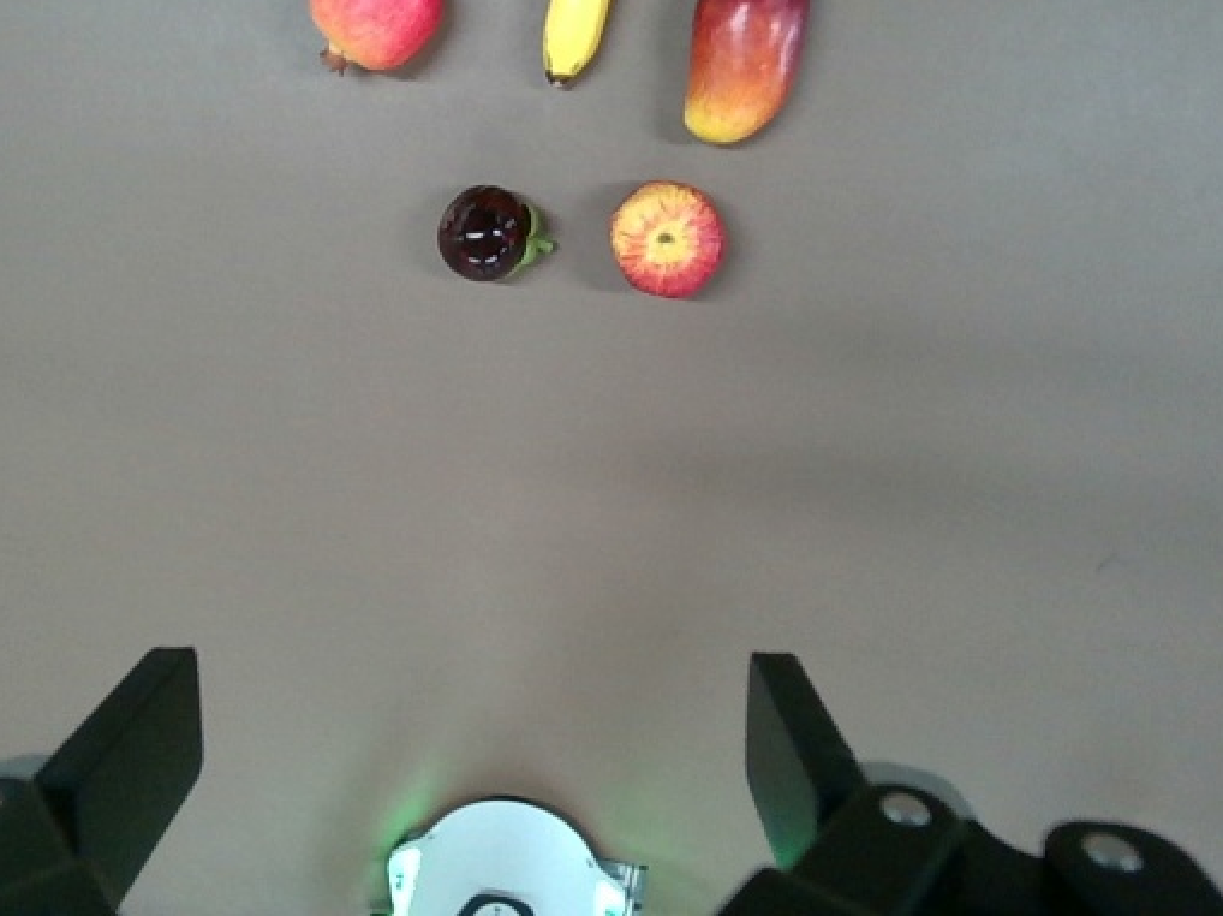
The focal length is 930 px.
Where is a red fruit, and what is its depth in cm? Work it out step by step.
Pixel: (376, 1)
Opposite edges: (311, 2), (443, 2)
Span in pixels = 443 − 311 = 132 px
Actual span ≈ 7.9 cm
Distance = focal length × actual span ÷ span in pixels = 930 × 7.9 ÷ 132 = 55.7 cm
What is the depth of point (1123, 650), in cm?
65.9
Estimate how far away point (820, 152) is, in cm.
60.7
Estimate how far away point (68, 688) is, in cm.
74.6
